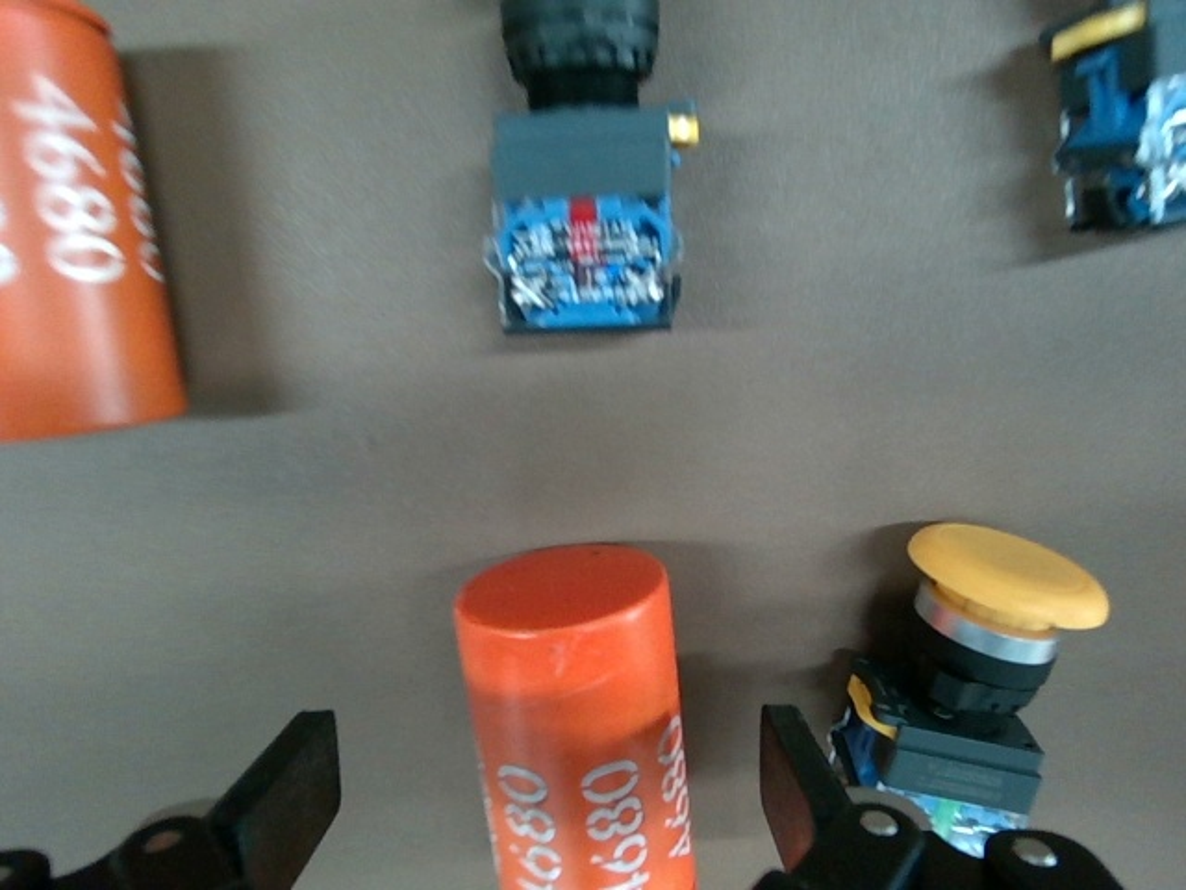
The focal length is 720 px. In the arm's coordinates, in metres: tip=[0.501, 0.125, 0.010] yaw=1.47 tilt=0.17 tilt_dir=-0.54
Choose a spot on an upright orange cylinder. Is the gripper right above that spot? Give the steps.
Upright orange cylinder: pixel (571, 705)
Spot straight below the gripper: (553, 724)
Error right in the image ≈ 0.006 m
Error up in the image ≈ 0.020 m
Image right, in the arm's axes = (cos(yaw), sin(yaw)) = (cos(1.47), sin(1.47)) = (0.101, 0.995)
Image up, in the arm's axes = (-sin(yaw), cos(yaw)) = (-0.995, 0.101)
Move = error right × image right + error up × image up = 0.006 × (0.101, 0.995) + 0.020 × (-0.995, 0.101) = (-0.019, 0.008) m
Target = tip + move = (0.501, 0.125) + (-0.019, 0.008) = (0.482, 0.133) m
Distance to move = √((-0.019)² + 0.008²) = 0.021 m
Lined up (within 0.02 m)? 0.021 ≥ 0.02, so no
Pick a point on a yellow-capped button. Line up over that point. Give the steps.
Yellow-capped button: pixel (983, 672)
Spot straight below the gripper: (553, 724)
Error right in the image ≈ 0.090 m
Error up in the image ≈ 0.019 m
Image right, in the arm's axes = (cos(yaw), sin(yaw)) = (cos(1.47), sin(1.47)) = (0.101, 0.995)
Image up, in the arm's axes = (-sin(yaw), cos(yaw)) = (-0.995, 0.101)
Move = error right × image right + error up × image up = 0.090 × (0.101, 0.995) + 0.019 × (-0.995, 0.101) = (-0.010, 0.091) m
Target = tip + move = (0.501, 0.125) + (-0.010, 0.091) = (0.491, 0.216) m
Distance to move = √((-0.010)² + 0.091²) = 0.092 m
Already lined up (within 0.02 m)? 0.092 ≥ 0.02, so no
